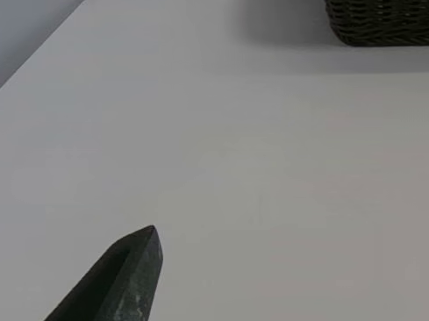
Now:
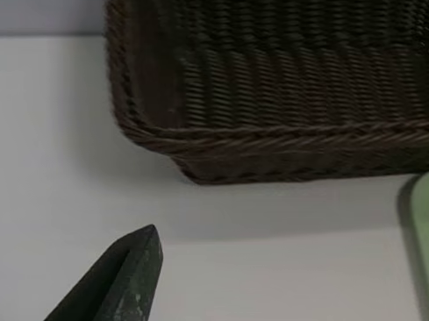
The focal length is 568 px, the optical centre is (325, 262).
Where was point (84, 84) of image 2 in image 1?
[253, 9]
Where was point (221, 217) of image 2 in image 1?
[373, 64]
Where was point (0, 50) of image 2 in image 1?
out of view
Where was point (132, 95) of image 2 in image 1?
out of view
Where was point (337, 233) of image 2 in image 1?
out of view
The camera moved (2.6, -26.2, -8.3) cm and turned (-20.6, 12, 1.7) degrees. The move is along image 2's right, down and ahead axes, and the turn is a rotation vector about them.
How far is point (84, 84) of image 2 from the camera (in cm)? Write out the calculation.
In image 1: (253, 9)
Lens distortion: small
With the camera's turn undone = (253, 9) rotated by (20.6, -12, -1.7) degrees = (70, -323)
Shift in y = -323 - 84 = -407 px
Pixels from centre = -323 - 262 = -585 px
Depth = (focal length * move down - pixels from centre * move ahead) / shift = (568 * (-26.2) - (-585) * (-8.3)) / (-407) = (-14881.6 - 4855.5) / (-407) = -19737.1 / (-407) = 48.5 cm
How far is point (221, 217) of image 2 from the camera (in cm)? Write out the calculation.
In image 1: (373, 64)
Lens distortion: small
With the camera's turn undone = (373, 64) rotated by (20.6, -12, -1.7) degrees = (239, -214)
Shift in y = -214 - 217 = -431 px
Pixels from centre = -214 - 262 = -476 px
Depth = (focal length * move down - pixels from centre * move ahead) / shift = (568 * (-26.2) - (-476) * (-8.3)) / (-431) = (-14881.6 - 3950.8) / (-431) = -18832.4 / (-431) = 43.7 cm
